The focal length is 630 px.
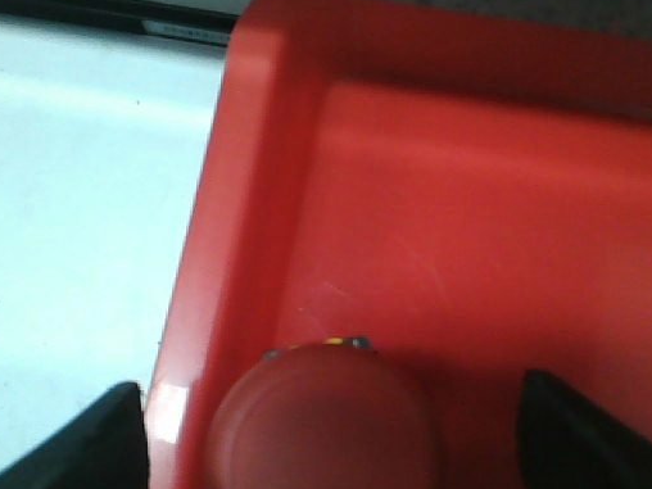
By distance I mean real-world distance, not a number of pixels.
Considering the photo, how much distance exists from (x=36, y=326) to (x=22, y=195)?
4.0cm

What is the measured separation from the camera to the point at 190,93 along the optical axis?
0.199 meters

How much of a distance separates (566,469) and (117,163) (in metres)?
0.152

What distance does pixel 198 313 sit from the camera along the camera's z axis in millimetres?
152

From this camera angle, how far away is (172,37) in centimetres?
20.3

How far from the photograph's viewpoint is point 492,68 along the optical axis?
175 millimetres

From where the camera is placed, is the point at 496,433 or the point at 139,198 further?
the point at 139,198

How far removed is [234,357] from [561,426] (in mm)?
84

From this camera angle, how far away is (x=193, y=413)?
0.147m

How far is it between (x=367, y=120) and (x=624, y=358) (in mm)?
100

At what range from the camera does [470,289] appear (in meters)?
0.180

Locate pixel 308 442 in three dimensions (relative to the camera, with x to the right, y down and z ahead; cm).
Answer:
(-0.3, 3.1, 9.9)

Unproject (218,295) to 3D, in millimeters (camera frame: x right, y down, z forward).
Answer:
(-26, 12, 153)

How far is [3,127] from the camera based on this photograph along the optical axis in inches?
7.76

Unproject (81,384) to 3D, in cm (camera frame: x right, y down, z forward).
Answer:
(-6.9, 4.0, 18.0)

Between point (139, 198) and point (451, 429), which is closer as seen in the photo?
point (451, 429)

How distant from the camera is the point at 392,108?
7.60 inches

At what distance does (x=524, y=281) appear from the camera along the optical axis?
0.181 m

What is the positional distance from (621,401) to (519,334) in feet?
0.105

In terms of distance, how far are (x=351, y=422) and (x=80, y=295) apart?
0.378 ft
